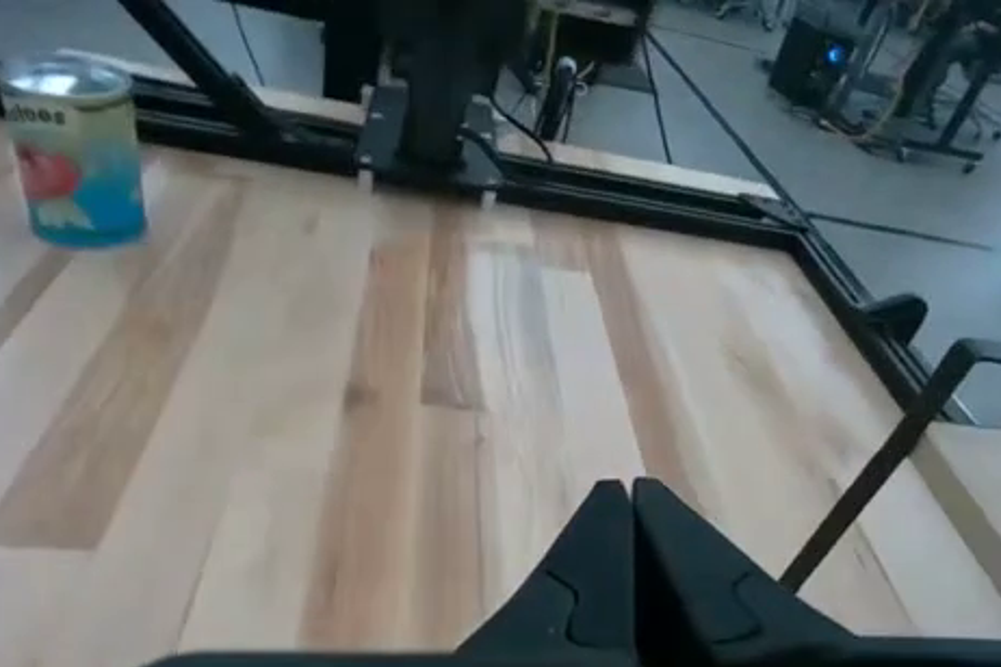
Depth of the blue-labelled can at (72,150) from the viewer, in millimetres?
around 418 millimetres
